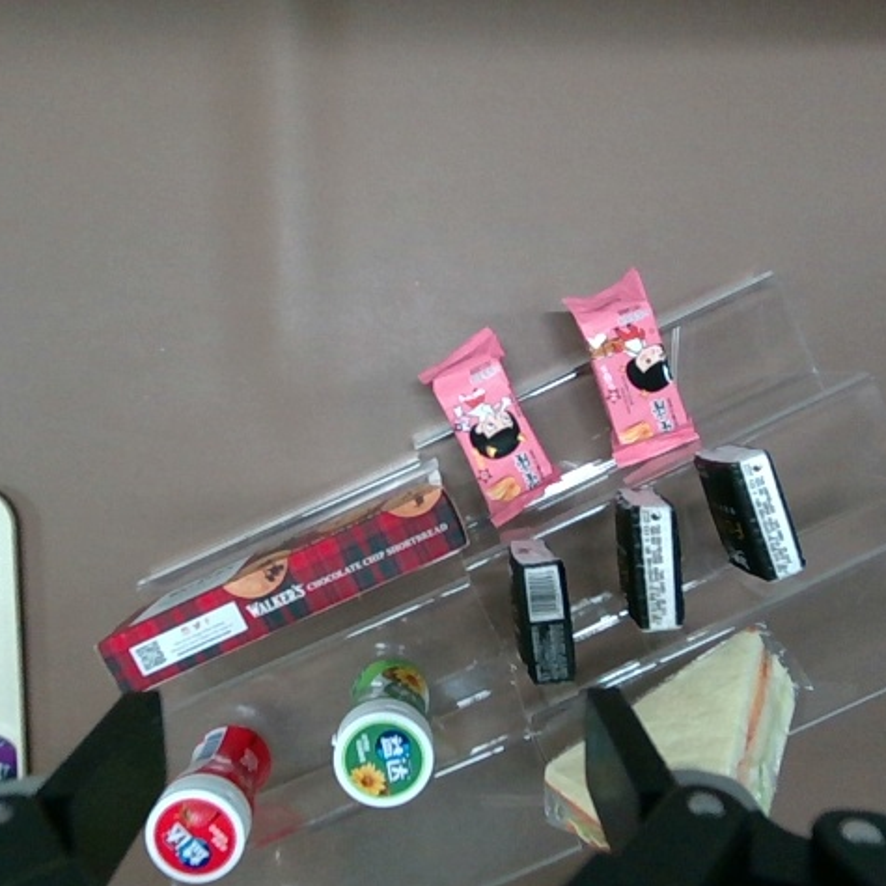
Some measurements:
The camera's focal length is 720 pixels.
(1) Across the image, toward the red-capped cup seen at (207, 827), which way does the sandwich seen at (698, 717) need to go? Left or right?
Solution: left
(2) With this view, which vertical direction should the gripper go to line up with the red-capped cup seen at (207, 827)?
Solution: down
